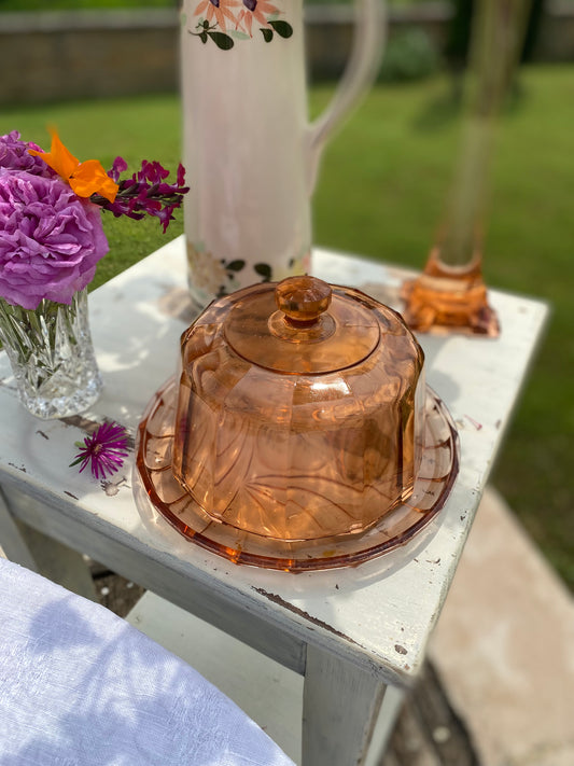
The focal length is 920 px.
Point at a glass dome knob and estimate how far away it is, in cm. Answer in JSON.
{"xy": [303, 298], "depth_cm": 56.3}
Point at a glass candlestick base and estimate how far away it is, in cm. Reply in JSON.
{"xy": [449, 300], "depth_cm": 79.8}
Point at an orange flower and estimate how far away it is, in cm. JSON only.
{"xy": [78, 171], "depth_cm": 56.2}
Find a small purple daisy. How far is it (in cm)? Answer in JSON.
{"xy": [103, 450], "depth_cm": 63.9}
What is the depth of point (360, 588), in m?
0.563
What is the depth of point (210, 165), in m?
0.713
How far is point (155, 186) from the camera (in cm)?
58.5
